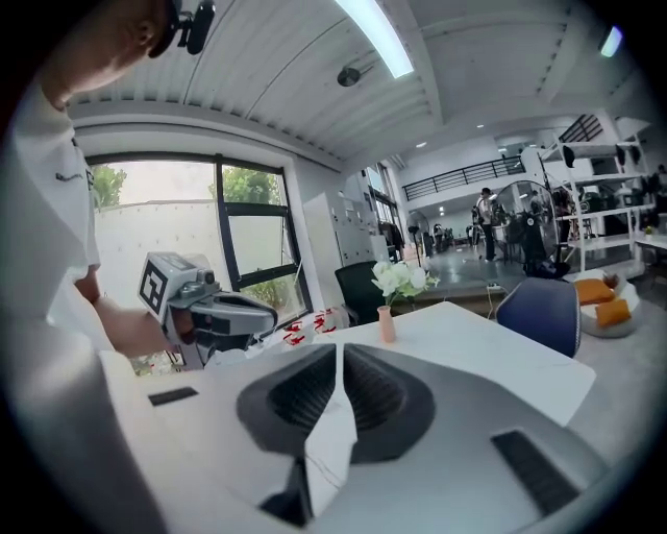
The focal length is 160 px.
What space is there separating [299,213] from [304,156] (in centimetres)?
98.4

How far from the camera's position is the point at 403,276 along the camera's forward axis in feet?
1.49

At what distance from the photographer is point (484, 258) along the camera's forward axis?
2926mm

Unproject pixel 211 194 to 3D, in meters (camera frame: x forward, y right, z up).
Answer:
(1.373, -1.446, 0.784)

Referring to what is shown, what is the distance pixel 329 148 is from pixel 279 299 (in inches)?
101.76

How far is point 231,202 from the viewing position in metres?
1.51

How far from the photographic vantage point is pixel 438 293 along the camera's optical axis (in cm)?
220.1

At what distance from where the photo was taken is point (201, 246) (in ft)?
4.21

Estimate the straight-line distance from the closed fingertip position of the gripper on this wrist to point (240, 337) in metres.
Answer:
0.15

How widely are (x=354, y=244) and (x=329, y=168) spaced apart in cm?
165.4

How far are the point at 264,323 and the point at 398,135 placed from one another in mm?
3016

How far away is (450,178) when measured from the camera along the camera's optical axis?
4.70 metres

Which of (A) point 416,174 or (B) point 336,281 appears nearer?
(B) point 336,281

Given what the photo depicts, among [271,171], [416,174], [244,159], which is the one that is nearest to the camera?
[244,159]

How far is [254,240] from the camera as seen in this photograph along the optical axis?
1.81 meters

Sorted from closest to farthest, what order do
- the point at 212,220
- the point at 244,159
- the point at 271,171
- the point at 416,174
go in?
the point at 212,220, the point at 244,159, the point at 271,171, the point at 416,174

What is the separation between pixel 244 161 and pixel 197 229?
1093mm

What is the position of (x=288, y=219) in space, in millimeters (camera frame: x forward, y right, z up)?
(2126, -745, 643)

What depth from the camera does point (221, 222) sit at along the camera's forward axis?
1.40 metres

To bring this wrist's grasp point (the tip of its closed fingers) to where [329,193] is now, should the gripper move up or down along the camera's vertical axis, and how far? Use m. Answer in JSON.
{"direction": "up", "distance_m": 0.921}

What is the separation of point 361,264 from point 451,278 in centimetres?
211.3

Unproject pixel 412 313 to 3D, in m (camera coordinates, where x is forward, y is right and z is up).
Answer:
(0.719, 0.354, -0.241)

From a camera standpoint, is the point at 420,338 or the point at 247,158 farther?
the point at 247,158

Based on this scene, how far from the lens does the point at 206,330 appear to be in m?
0.14

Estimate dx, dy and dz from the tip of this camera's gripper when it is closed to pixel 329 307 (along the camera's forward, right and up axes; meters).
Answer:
(1.917, -0.133, -0.508)

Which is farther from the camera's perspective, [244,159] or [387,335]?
[244,159]

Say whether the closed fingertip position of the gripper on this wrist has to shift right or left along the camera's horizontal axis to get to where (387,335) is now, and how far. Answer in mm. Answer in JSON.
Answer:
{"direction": "right", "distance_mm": 179}
